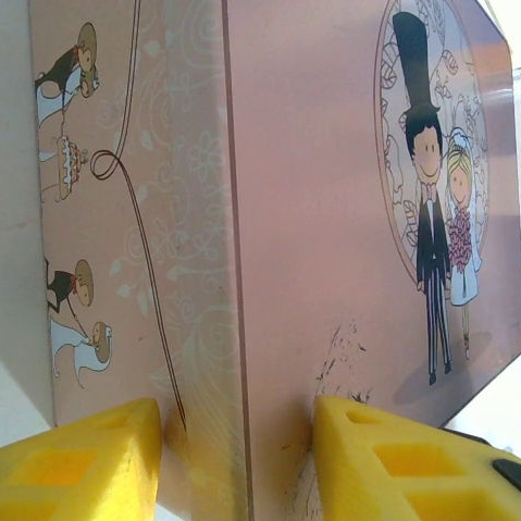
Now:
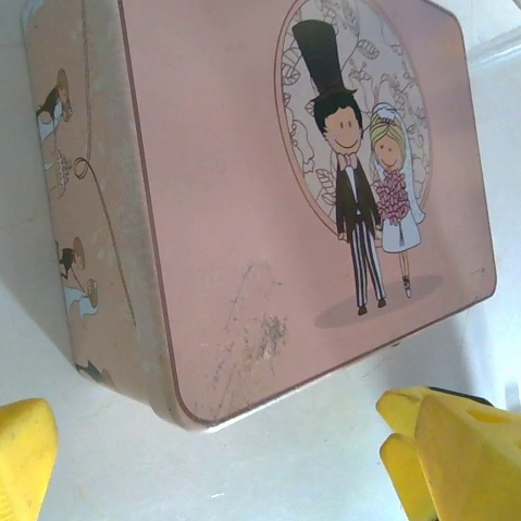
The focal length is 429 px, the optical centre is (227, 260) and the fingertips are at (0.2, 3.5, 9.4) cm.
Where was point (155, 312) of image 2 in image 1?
[231, 401]
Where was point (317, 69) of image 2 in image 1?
[410, 74]
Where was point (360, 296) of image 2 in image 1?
[431, 361]
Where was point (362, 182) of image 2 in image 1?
[439, 219]
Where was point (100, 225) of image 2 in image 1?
[129, 251]
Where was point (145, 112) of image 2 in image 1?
[239, 95]
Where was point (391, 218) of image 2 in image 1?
[457, 264]
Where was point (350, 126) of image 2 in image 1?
[433, 151]
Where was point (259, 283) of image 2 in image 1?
[345, 350]
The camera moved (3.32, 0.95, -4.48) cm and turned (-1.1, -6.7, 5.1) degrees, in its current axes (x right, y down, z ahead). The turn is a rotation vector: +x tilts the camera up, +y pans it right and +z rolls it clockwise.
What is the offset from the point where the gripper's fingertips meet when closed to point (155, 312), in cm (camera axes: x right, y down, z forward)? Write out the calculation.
In image 1: (231, 401)
Lens distortion: small
Without the rotation = (231, 401) rotated by (1.1, 6.7, -5.1) degrees = (293, 390)
Disparity in x = 293 - 155 = 138 px
Pixels from centre = 293 - 227 = 66 px
Depth = (focal length · move right - pixels from centre · move ahead) / disparity = (429 · 3.32 - 66 · (-4.48)) / 138 = (1424.28 - (-295.68)) / 138 = 1719.96 / 138 = 12.5 cm
Right of the camera = (x - centre x) · depth / focal length = (155 - 227) · 12.5 / 429 = -2.1 cm
Down from the camera = (y - centre y) · depth / focal length = (312 - 260) · 12.5 / 429 = 1.5 cm
From the fingertips = (right, down, depth) - fingertips = (-2.1, 1.5, 12.5) - (0.2, 3.5, 9.4) = (-2.3, -2.0, 3.1) cm
Between the fingers? no
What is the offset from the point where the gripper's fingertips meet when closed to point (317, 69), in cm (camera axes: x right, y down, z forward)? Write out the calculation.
In image 1: (410, 74)
Lens distortion: small
Without the rotation = (410, 74) rotated by (1.1, 6.7, -5.1) degrees = (455, 34)
Disparity in x = 455 - 317 = 138 px
Pixels from centre = 455 - 227 = 228 px
Depth = (focal length · move right - pixels from centre · move ahead) / disparity = (429 · 3.32 - 228 · (-4.48)) / 138 = (1424.28 - (-1021.44)) / 138 = 2445.72 / 138 = 17.7 cm
Right of the camera = (x - centre x) · depth / focal length = (317 - 227) · 17.7 / 429 = 3.7 cm
Down from the camera = (y - centre y) · depth / focal length = (69 - 260) · 17.7 / 429 = -7.9 cm
From the fingertips = (right, down, depth) - fingertips = (3.7, -7.9, 17.7) - (0.2, 3.5, 9.4) = (3.5, -11.4, 8.3) cm
Between the fingers? no
